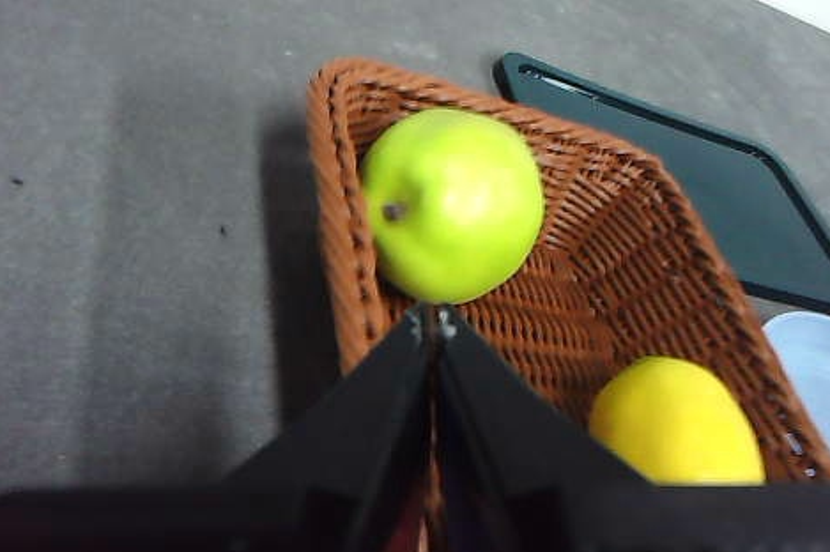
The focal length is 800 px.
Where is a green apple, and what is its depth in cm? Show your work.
Pixel: (452, 181)
Opposite edges: (437, 108), (473, 297)
Apparent span = √((473 - 437)² + (297 - 108)²) = 192 px
True span ≈ 7.2 cm
Distance from the camera = focal length · true span / apparent span = 800 · 7.2 / 192 = 30.0 cm
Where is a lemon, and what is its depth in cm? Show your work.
Pixel: (664, 414)
Opposite edges: (590, 420), (747, 420)
Apparent span = 747 - 590 = 157 px
True span ≈ 5.4 cm
Distance from the camera = focal length · true span / apparent span = 800 · 5.4 / 157 = 27.5 cm
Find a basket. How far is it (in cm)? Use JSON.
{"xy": [625, 278], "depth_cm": 38.4}
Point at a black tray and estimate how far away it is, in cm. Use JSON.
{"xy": [767, 229], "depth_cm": 55.6}
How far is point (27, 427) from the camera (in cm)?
22.9
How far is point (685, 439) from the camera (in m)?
0.265
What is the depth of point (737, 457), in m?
0.265
